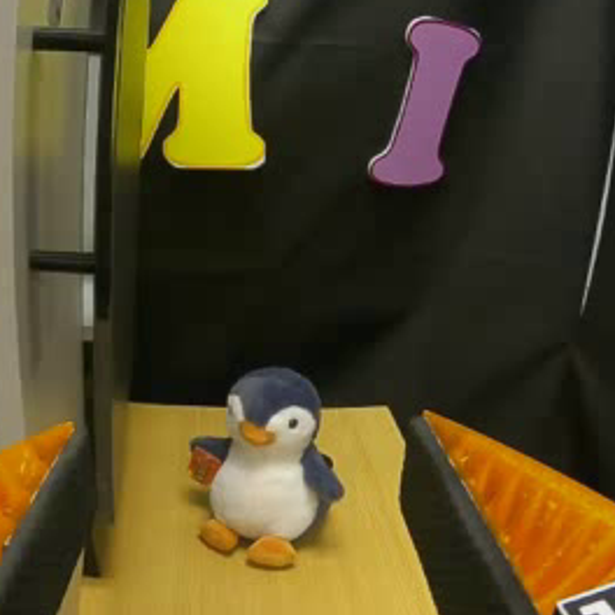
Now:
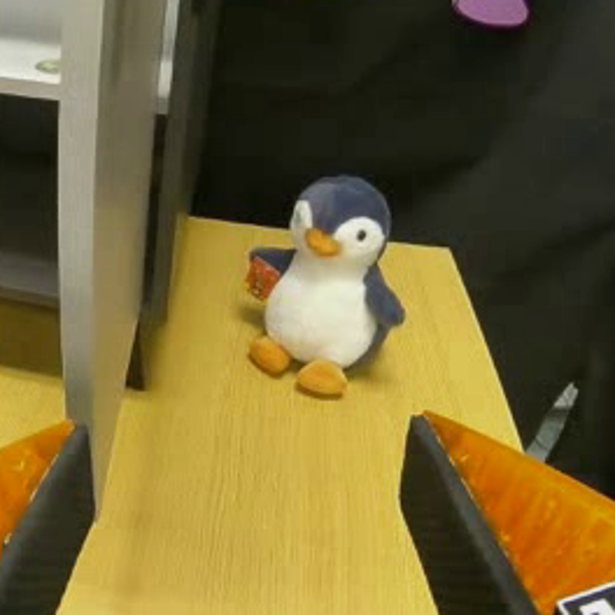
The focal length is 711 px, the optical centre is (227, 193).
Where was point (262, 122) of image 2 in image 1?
[191, 311]
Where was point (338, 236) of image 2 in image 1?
[270, 426]
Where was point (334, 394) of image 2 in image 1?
[284, 565]
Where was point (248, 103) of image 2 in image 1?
[175, 291]
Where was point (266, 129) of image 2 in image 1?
[195, 318]
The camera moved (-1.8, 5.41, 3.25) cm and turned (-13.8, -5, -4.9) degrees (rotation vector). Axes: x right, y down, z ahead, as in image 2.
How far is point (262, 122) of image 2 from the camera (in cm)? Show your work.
Same point in image 1: (191, 311)
Lens distortion: too large to triangulate
Depth ≈ 111.4 cm
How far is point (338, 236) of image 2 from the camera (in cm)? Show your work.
Same point in image 1: (270, 426)
Lens distortion: too large to triangulate
Depth ≈ 65.1 cm
